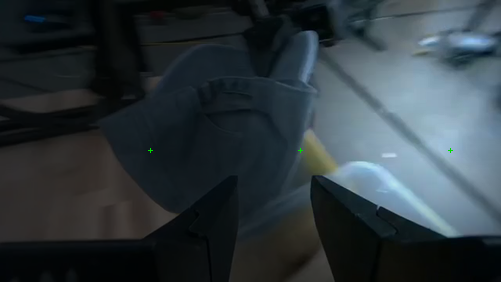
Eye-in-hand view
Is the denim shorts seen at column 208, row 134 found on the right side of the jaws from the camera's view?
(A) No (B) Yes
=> (A) No
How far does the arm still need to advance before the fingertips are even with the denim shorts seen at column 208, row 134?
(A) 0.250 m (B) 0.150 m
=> (B) 0.150 m
